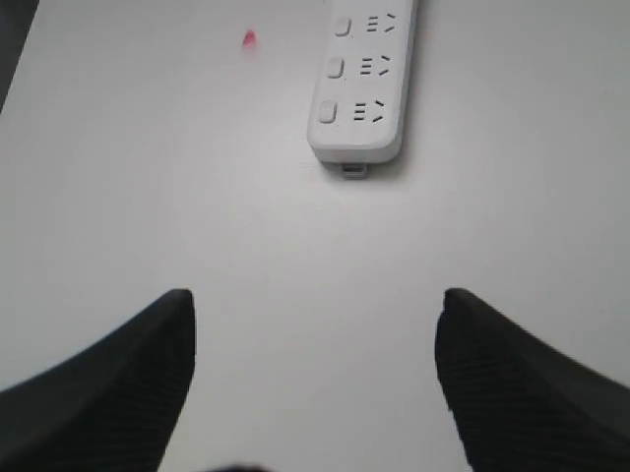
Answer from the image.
Who's farther from the camera here, the spot at (63,123) or the spot at (203,205)?
Options: the spot at (63,123) | the spot at (203,205)
Answer: the spot at (63,123)
I need the actual distance from the spot at (483,274) to the spot at (63,123), not the on-screen one.
Options: 213 mm | 446 mm
Answer: 446 mm
Give the 3D distance separating the spot at (203,205) and the spot at (122,363).
Options: 349 mm | 619 mm | 1096 mm
Answer: 349 mm
depth of the spot at (298,68)
Options: 934 mm | 444 mm
Answer: 444 mm
